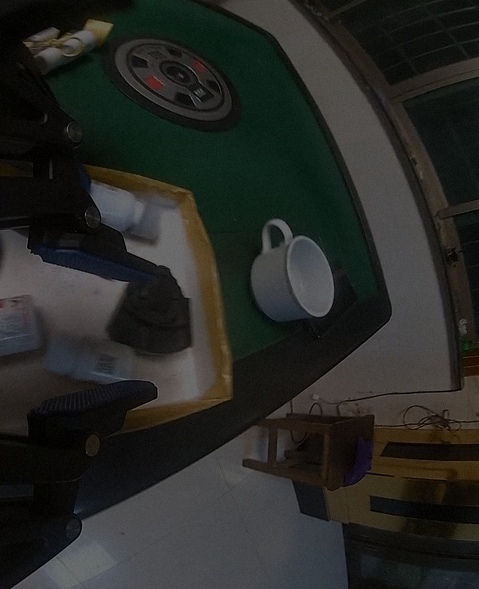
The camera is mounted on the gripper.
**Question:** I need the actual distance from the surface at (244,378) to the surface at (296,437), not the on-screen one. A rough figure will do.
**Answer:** 1341 mm

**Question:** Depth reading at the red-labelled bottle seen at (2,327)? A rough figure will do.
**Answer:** 128 mm

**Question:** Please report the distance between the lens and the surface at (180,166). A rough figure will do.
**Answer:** 300 mm

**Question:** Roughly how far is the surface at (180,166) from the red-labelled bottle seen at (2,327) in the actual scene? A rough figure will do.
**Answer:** 245 mm

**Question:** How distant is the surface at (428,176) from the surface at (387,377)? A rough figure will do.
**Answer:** 996 mm

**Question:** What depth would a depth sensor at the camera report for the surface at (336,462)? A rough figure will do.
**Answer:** 878 mm

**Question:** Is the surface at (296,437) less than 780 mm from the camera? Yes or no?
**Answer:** no

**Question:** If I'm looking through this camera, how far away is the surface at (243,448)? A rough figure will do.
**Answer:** 1201 mm

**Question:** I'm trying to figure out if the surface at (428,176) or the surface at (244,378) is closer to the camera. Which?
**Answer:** the surface at (244,378)

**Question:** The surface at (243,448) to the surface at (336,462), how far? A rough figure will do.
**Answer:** 475 mm

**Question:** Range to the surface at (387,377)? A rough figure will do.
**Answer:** 1302 mm

